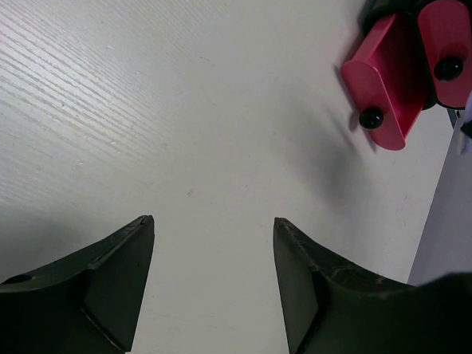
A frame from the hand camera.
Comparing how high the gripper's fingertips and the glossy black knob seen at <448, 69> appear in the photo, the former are lower.
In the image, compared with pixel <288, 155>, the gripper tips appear lower.
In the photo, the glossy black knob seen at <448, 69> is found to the right of the gripper.
